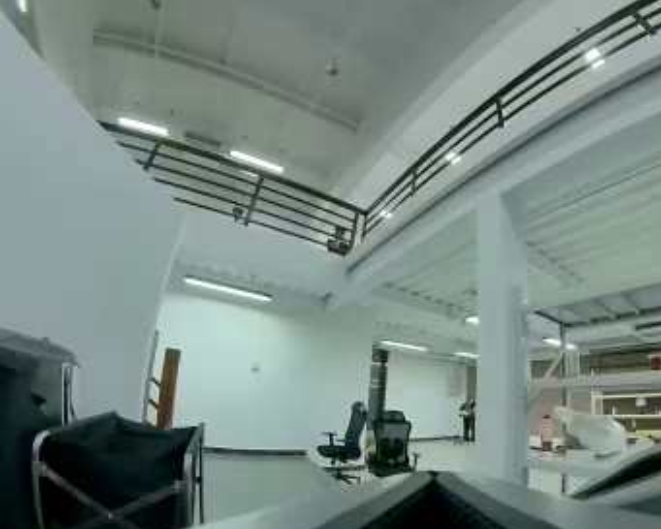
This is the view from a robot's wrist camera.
Checking: how far is the surface at x=543, y=235 from my camera right now?
Looks like 7.6 feet.
Find the distance between the surface at x=394, y=336 and the camera.
17.2 feet from the camera.
As seen in the photo, which lies farther from the camera: the surface at x=433, y=431 or the surface at x=547, y=460?
The surface at x=433, y=431 is more distant.
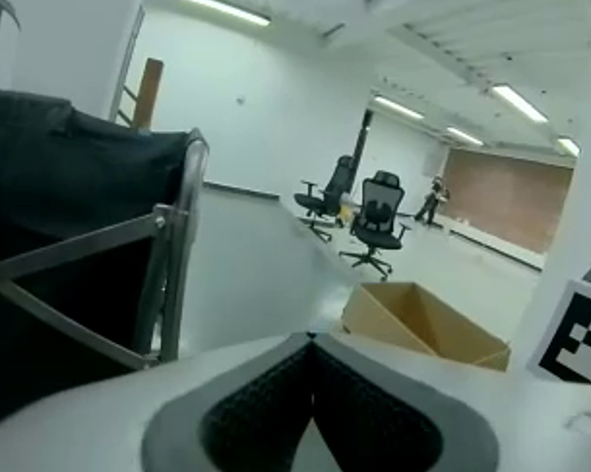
Checking: how far is the surface at x=324, y=180 from my camera right now?
Looks like 14.6 feet.
Find the distance between the surface at x=433, y=283 and the camera.
10.1 feet from the camera.
As seen in the photo, which lies farther from the camera: the surface at x=311, y=264 or the surface at x=301, y=159?
The surface at x=301, y=159 is more distant.
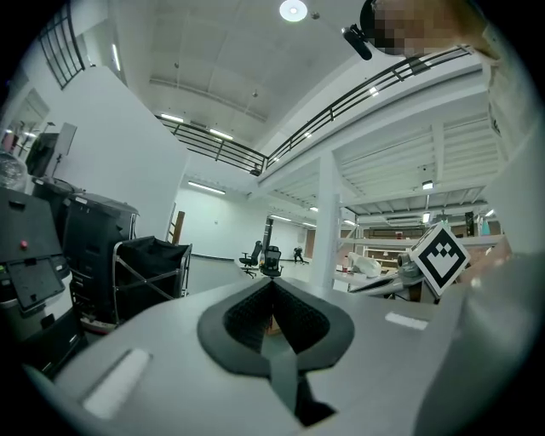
Checking: how far is the surface at x=338, y=191 from my camera right now?
Looks like 5.2 feet.
Find the distance between the surface at x=191, y=146 and the camera.
9.9 feet from the camera.
As seen in the photo, which lies farther from the camera: the surface at x=363, y=275 or the surface at x=376, y=282?
The surface at x=363, y=275 is more distant.
